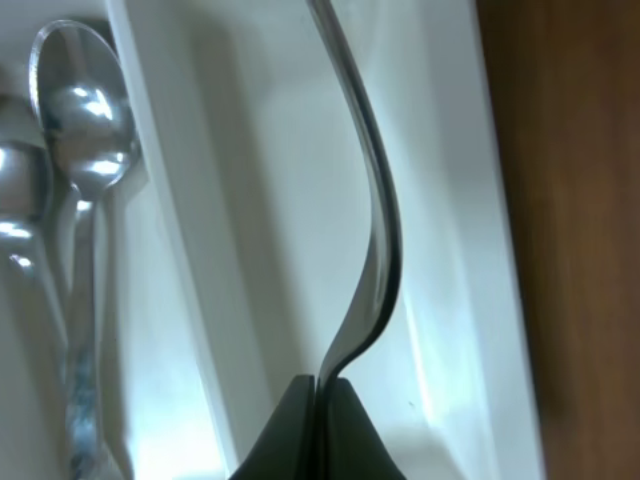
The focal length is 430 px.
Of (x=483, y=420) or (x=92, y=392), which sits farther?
(x=92, y=392)

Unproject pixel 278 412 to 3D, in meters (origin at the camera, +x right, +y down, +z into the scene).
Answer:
(-0.007, 0.030, 0.075)

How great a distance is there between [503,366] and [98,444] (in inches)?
7.16

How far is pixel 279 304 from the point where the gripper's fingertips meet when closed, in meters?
0.11

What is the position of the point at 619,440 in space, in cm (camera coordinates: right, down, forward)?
(16.0, 10.7, 23.0)

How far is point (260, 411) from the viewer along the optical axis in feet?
0.67

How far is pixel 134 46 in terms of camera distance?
0.17m

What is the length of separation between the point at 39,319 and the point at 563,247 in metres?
0.25

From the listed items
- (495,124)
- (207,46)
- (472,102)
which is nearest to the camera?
(472,102)

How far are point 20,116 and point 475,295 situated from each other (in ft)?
0.65

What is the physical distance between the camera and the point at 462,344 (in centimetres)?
17.0

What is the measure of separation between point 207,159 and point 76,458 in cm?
15.0

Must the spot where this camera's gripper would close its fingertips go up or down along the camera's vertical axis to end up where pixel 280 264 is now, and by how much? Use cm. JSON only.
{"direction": "up", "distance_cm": 2.3}

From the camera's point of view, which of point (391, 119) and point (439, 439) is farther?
point (439, 439)

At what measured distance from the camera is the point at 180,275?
7.80 inches

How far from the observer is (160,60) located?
17.5 centimetres

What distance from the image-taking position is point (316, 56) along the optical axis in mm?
192

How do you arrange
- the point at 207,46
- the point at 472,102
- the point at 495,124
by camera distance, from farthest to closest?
the point at 495,124 > the point at 207,46 > the point at 472,102

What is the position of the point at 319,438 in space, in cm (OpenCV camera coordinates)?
(0.0, 3.5, 7.6)

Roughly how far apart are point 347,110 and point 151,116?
0.09 m

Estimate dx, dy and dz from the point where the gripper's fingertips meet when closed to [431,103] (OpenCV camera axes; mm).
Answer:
(41, -83, 59)

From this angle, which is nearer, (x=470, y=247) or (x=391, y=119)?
(x=470, y=247)

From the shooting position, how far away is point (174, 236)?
0.20 m

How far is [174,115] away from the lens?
0.18 m

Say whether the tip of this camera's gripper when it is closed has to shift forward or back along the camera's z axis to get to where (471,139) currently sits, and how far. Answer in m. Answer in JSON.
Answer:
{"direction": "forward", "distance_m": 0.060}

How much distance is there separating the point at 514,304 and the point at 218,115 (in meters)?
0.14

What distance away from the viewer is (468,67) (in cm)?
15.3
